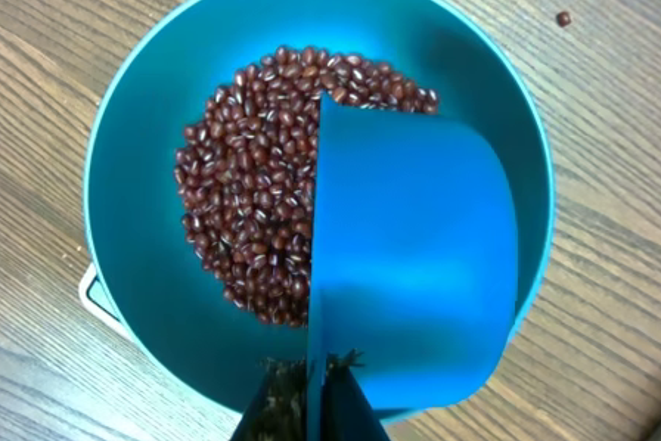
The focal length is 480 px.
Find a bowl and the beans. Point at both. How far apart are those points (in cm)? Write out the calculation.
Bowl: at (135, 139), depth ~ 18.8 cm
Beans: at (247, 199), depth ~ 20.9 cm
Difference in the image plane ~ 4.7 cm
Depth difference = 20.9 - 18.8 = 2.1 cm
Total distance = sqrt(difference in the image plane**2 + depth difference**2) = sqrt(4.7**2 + 2.1**2) = 5.1 cm
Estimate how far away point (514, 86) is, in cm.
15.5
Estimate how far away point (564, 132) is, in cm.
25.4
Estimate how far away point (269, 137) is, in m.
0.21
